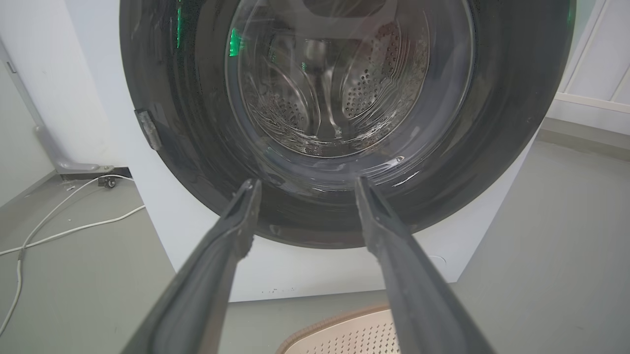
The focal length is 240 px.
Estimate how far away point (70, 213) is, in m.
0.81
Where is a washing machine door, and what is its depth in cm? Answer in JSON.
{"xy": [496, 148], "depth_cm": 31.7}
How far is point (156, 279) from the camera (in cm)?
60.3
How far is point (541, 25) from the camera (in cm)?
24.5
